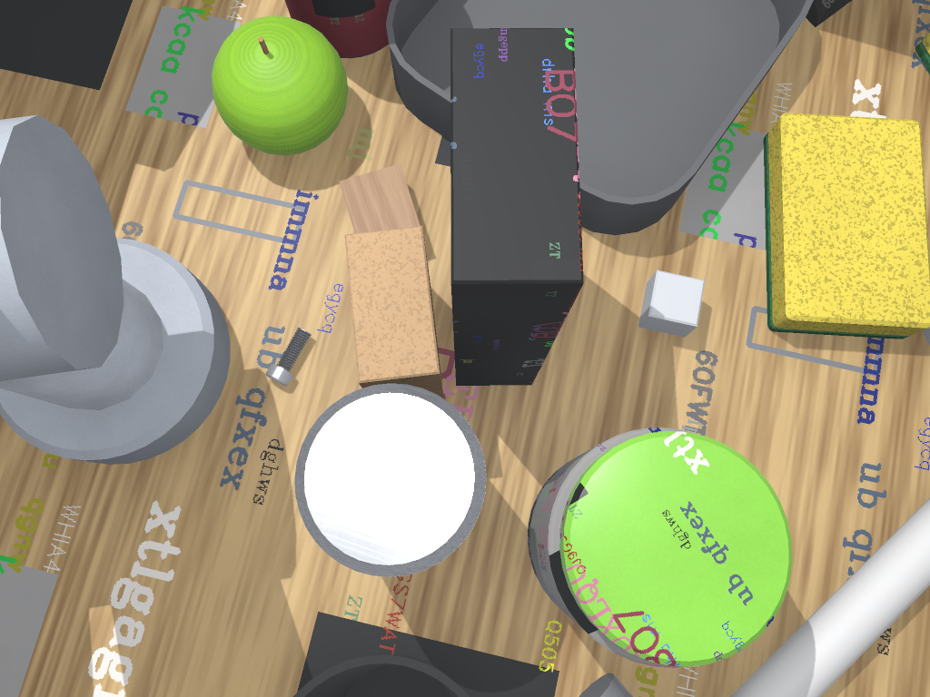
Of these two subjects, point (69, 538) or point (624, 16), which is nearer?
point (69, 538)

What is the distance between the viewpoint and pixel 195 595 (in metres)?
0.378

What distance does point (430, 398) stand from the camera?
277 millimetres

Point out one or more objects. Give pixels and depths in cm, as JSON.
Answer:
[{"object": "bolt", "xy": [288, 358], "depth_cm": 39.4}, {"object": "box", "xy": [512, 200], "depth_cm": 23.3}]

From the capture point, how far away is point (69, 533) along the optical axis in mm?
384

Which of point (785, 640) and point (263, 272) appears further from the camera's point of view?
point (263, 272)

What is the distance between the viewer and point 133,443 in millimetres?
360

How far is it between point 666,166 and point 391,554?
0.866ft

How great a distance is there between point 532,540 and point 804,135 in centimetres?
24.4

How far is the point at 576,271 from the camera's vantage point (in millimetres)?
228

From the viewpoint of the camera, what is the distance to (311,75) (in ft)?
1.232

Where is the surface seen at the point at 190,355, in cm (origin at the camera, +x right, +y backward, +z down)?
(-12.7, -36.7, 0.3)

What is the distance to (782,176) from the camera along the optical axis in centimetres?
39.8

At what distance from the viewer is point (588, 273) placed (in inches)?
16.25

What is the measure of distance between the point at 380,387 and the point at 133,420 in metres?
0.147

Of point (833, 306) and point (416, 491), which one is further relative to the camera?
point (833, 306)

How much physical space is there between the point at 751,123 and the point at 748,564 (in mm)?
262

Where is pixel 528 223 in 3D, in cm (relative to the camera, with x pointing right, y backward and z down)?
(1.8, -23.1, -3.6)
